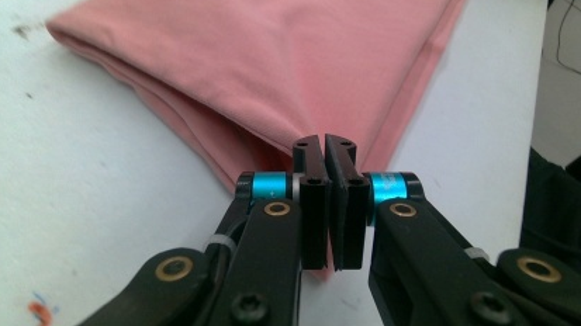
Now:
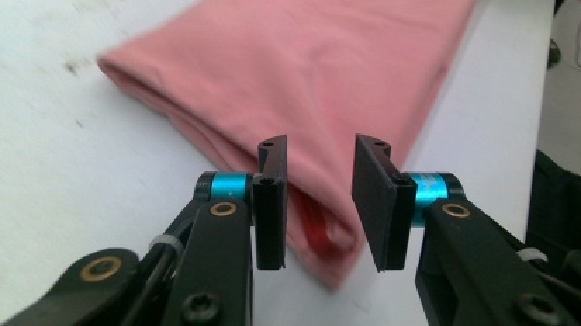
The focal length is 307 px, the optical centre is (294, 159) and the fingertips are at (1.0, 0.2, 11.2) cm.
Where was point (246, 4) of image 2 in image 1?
out of view
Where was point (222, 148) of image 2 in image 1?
[198, 126]
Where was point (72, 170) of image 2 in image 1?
[19, 149]
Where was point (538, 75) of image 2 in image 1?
[534, 62]
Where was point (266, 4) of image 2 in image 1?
out of view
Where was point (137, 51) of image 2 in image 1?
[87, 14]
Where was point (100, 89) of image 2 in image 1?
[55, 55]
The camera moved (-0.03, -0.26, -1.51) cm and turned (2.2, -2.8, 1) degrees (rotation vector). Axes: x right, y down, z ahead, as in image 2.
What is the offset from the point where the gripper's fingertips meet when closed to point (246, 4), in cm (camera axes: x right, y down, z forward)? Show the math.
Same point in image 1: out of view, so can't triangulate
Depth by eye ≈ 21.1 cm
Right of the camera = (x − centre x) × depth ÷ focal length = (246 − 294) × 21.1 ÷ 307 = -3.3 cm
Down from the camera = (y − centre y) × depth ÷ focal length = (4 − 159) × 21.1 ÷ 307 = -10.7 cm
From the fingertips = (right, down, depth) − fingertips = (-3.3, -10.7, 21.1) − (1.0, 0.2, 11.2) = (-4.3, -10.9, 9.9) cm
Between the fingers? no
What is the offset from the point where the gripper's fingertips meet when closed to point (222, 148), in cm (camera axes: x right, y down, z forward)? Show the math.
Same point in image 1: (198, 126)
Lens distortion: small
Without the rotation = (198, 126) rotated by (-2.2, 2.8, -1) degrees = (214, 140)
Shift in x = 214 − 222 = -8 px, too small to triangulate
Depth by eye ≈ 14.9 cm
Right of the camera = (x − centre x) × depth ÷ focal length = (222 − 294) × 14.9 ÷ 307 = -3.5 cm
Down from the camera = (y − centre y) × depth ÷ focal length = (148 − 159) × 14.9 ÷ 307 = -0.5 cm
From the fingertips = (right, down, depth) − fingertips = (-3.5, -0.5, 14.9) − (1.0, 0.2, 11.2) = (-4.5, -0.7, 3.7) cm
Between the fingers? no
